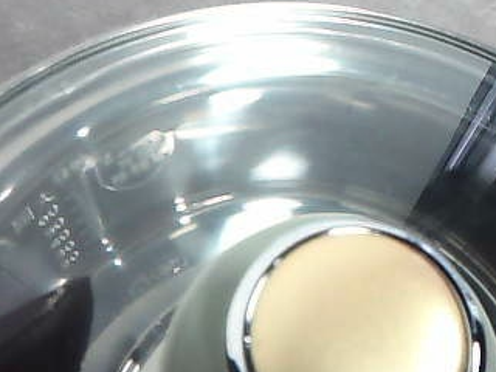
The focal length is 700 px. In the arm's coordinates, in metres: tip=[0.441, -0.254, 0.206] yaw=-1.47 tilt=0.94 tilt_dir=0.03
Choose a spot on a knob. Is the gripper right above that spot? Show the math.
Knob: at (360, 347)
Going straight down, the gripper lands at: (331, 296)
Error right in the picture ≈ 0.005 m
Error up in the picture ≈ -0.011 m
Picture right, in the arm's axes = (cos(yaw), sin(yaw)) = (cos(-1.47), sin(-1.47)) = (0.101, -0.995)
Picture up, in the arm's axes = (-sin(yaw), cos(yaw)) = (0.995, 0.101)
Move = error right × picture right + error up × picture up = 0.005 × (0.101, -0.995) + (-0.011) × (0.995, 0.101) = (-0.010, -0.006) m
New position = tip + move = (0.441, -0.254) + (-0.010, -0.006) = (0.431, -0.260) m
Distance to move = √((-0.010)² + (-0.006)²) = 0.012 m
Lined up (within 0.02 m)? 0.012 < 0.02, so yes
